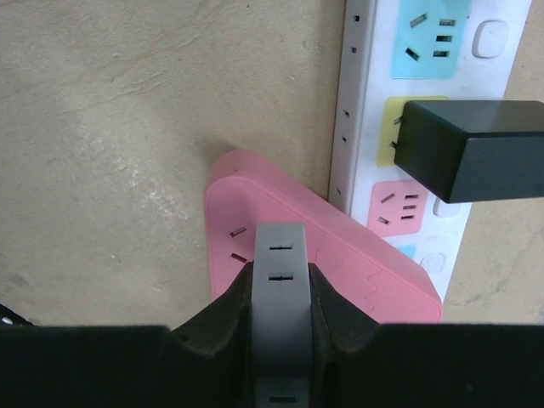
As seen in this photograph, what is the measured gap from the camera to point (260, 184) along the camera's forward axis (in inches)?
5.88

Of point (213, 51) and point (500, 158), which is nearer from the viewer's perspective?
point (500, 158)

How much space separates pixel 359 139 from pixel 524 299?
25.1cm

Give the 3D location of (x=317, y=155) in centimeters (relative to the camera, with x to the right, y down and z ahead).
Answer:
(2.5, -2.7, 20.5)

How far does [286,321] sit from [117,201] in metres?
0.129

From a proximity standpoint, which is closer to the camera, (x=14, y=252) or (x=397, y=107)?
(x=397, y=107)

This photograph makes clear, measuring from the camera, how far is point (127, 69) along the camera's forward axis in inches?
6.54

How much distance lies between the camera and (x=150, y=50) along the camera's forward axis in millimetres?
165

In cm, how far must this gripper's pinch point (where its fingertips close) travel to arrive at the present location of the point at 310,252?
1.9

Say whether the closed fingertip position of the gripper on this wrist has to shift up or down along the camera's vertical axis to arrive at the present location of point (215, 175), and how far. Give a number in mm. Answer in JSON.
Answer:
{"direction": "up", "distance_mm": 40}

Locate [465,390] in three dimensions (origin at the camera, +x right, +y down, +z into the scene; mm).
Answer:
(16, 16, 30)

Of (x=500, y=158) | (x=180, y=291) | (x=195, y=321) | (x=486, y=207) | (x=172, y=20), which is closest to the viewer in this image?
(x=195, y=321)

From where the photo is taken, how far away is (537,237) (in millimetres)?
277

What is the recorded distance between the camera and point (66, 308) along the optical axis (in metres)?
0.212

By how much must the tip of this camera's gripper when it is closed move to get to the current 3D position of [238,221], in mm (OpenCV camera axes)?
(-18, -21, 8)

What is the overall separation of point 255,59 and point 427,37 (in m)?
0.077

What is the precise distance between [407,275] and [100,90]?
6.38 inches

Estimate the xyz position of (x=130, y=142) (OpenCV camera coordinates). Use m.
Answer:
(-0.068, -0.030, 0.180)

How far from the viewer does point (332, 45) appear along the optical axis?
0.593 feet

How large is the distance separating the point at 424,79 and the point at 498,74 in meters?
0.041

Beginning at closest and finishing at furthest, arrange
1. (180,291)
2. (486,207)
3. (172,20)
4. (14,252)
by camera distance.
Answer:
(172,20)
(14,252)
(180,291)
(486,207)

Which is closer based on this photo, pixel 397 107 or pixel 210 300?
pixel 397 107

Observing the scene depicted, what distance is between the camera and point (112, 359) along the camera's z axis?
0.034 metres

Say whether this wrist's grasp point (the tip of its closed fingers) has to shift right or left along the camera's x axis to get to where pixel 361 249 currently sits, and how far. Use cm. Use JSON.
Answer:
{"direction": "right", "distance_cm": 3.5}

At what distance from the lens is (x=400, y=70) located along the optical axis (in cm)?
16.1

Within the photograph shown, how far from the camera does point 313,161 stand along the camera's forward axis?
206mm

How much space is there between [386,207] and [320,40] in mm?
90
